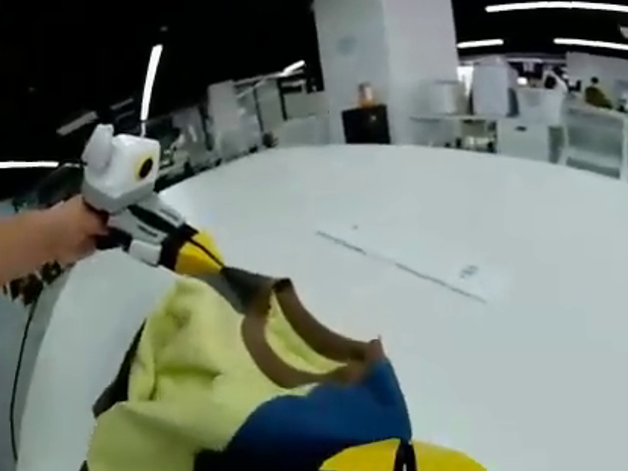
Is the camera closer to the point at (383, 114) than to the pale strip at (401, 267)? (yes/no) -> no
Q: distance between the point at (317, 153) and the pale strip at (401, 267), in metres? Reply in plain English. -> A string stretched from the point at (317, 153) to the pale strip at (401, 267) would measure 1.005 metres.
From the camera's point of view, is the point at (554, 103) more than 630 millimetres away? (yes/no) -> yes
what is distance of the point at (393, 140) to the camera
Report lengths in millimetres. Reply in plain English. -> The point at (393, 140) appears at a camera distance of 2663 millimetres.
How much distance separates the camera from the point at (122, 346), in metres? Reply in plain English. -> Seen from the camera, the point at (122, 346) lies at a depth of 0.343 metres.
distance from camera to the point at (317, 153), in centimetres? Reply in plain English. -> The camera sees the point at (317, 153) at a depth of 126.9 centimetres.
